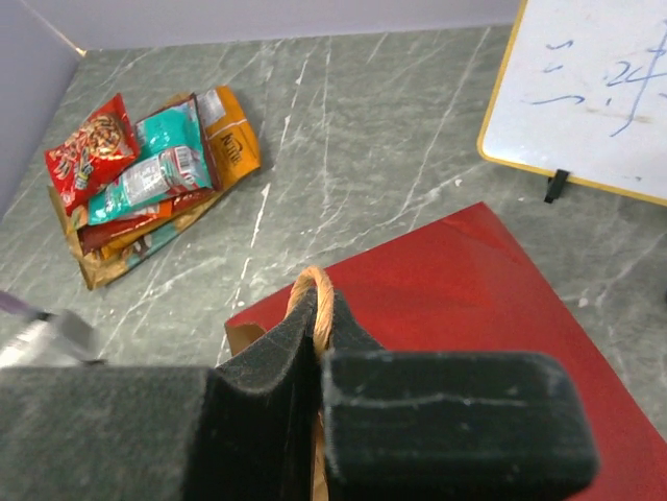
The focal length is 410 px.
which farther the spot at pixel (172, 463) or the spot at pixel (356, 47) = spot at pixel (356, 47)
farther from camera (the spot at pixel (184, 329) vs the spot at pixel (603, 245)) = spot at pixel (184, 329)
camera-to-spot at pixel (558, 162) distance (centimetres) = 44.7
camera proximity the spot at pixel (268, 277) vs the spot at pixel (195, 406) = spot at pixel (195, 406)
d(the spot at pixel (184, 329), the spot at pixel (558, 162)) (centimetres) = 49.6
